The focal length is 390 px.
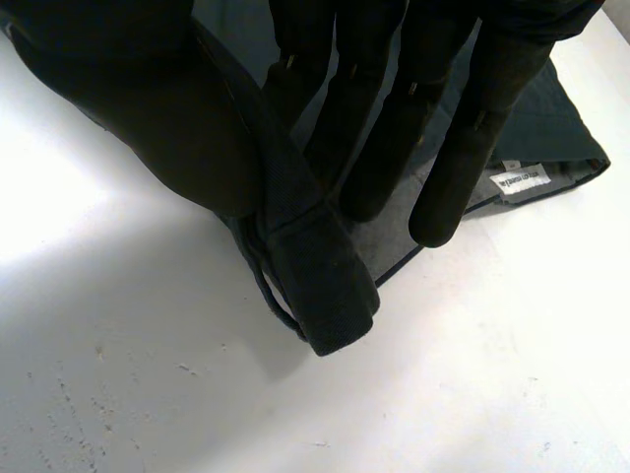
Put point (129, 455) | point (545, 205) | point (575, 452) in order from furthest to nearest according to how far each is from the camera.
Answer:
point (545, 205)
point (575, 452)
point (129, 455)

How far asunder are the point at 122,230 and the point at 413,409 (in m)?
0.148

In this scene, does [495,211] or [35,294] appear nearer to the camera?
[35,294]

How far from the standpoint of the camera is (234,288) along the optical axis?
16.0 cm

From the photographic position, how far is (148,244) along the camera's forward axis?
0.499ft

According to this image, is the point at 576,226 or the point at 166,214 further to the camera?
the point at 576,226

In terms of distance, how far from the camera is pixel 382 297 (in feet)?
0.639

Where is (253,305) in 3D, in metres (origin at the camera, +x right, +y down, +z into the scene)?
(-0.024, 0.030, 0.160)

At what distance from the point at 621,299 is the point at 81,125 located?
0.366m

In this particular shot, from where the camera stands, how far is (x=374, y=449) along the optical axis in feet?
0.529

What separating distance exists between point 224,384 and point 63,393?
53 millimetres

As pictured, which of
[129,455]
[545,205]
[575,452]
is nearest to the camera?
[129,455]

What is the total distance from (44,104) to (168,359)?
0.116 meters

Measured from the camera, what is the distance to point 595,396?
23.5 cm

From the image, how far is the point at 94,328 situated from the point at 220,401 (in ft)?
0.169

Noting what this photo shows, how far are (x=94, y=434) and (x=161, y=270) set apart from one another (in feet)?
0.191

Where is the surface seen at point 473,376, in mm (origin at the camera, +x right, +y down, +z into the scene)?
(84, 74, 200)

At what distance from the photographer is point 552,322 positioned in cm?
24.5

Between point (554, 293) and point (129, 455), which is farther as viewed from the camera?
point (554, 293)

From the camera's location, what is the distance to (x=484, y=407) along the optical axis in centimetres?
19.5

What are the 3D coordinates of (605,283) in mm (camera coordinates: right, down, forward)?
(220, 37, 287)

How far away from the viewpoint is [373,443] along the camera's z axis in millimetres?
162

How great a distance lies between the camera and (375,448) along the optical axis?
0.161 meters
